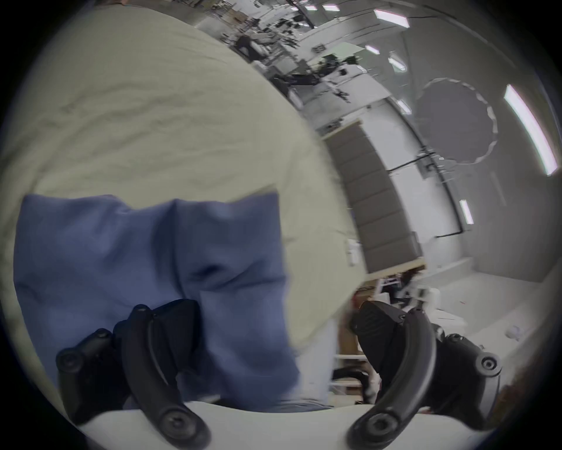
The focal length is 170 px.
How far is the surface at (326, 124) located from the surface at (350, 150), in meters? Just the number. 1.866
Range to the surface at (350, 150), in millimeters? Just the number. 1116
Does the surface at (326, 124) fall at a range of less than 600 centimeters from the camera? Yes
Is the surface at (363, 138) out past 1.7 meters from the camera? No
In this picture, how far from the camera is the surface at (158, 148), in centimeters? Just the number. 14.6
